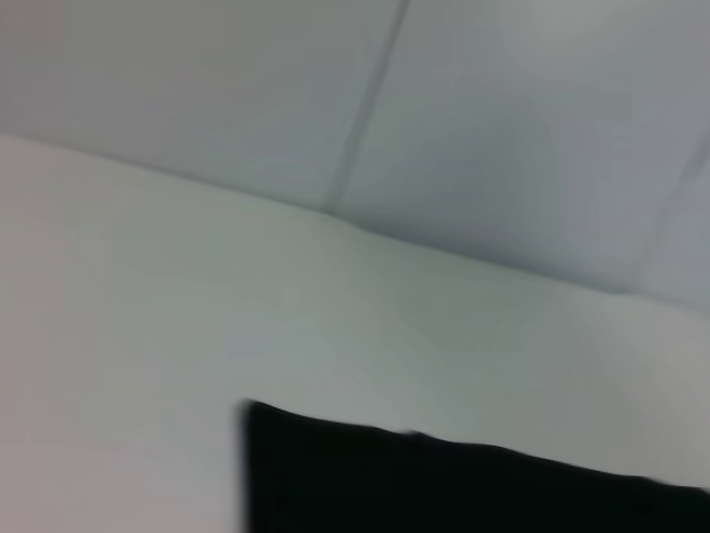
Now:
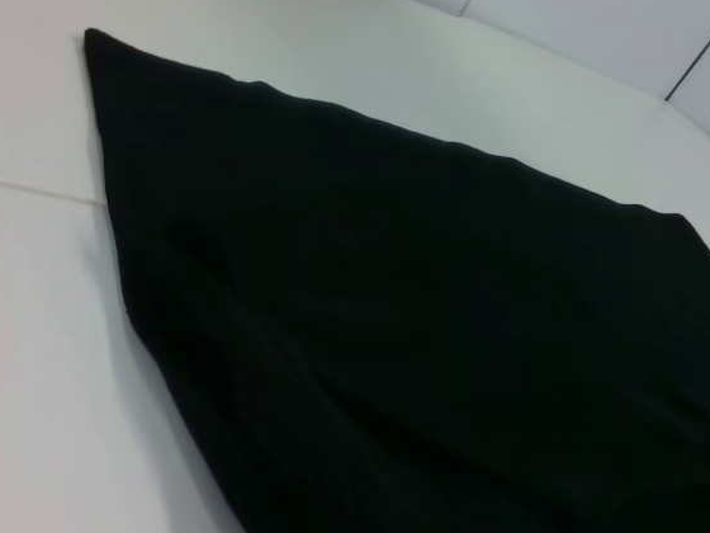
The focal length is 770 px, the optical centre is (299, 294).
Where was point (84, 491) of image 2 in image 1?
out of view
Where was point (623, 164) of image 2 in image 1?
out of view
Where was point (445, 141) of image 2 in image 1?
[659, 477]
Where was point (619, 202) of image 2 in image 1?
out of view
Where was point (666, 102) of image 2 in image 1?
out of view
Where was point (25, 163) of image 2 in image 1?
out of view
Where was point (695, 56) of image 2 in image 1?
out of view
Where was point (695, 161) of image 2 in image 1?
out of view
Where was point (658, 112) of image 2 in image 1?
out of view
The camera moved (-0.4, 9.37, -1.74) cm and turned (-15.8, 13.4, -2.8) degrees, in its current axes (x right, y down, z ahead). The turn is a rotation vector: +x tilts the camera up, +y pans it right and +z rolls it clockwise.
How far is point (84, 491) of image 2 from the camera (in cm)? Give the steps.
In image 1: out of view, so can't triangulate
Estimated depth ≈ 22.5 cm
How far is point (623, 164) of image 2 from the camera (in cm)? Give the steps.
In image 1: out of view, so can't triangulate
Estimated depth ≈ 75.4 cm
